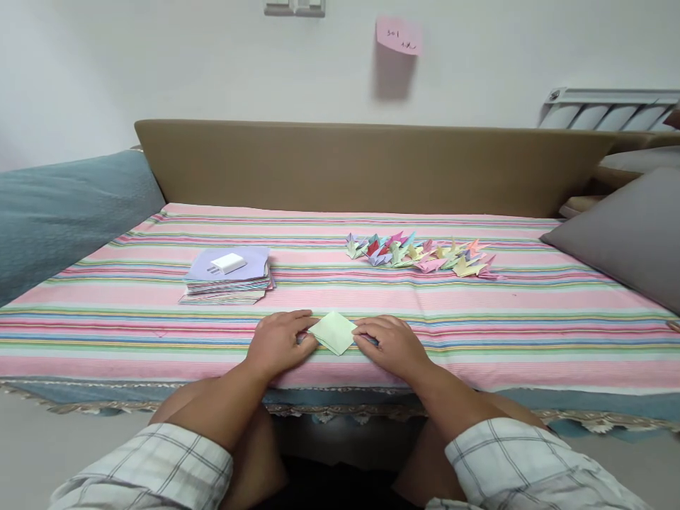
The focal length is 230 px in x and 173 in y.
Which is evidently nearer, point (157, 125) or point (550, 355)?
point (550, 355)

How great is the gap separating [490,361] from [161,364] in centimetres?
50.3

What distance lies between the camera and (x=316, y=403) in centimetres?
46.3

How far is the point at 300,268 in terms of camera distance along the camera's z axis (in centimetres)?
53.1

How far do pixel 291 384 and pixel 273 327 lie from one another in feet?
0.45

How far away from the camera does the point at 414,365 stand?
11.74 inches

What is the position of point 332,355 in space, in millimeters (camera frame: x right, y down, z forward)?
(-13, 204, 343)

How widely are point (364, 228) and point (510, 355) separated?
53.5 centimetres

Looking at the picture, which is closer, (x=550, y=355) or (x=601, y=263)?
(x=550, y=355)

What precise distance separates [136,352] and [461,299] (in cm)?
57.5

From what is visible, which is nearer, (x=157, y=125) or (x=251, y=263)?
(x=251, y=263)

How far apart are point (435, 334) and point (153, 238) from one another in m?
0.78

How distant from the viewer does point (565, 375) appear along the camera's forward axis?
354mm

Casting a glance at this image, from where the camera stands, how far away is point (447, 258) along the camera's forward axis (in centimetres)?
54.7

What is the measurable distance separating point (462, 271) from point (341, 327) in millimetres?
326

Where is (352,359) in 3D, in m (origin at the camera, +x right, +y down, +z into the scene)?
(0.019, 0.212, 0.346)

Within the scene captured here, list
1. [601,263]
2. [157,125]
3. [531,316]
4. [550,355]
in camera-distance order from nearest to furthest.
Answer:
[550,355] → [531,316] → [601,263] → [157,125]

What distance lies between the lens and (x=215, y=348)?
34.3cm

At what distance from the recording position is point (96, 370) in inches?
13.57

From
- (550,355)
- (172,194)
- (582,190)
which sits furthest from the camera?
(582,190)

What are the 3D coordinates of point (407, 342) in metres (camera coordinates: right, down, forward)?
(0.094, 0.163, 0.321)

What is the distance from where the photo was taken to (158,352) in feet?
1.09

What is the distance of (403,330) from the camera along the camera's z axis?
34.3 cm
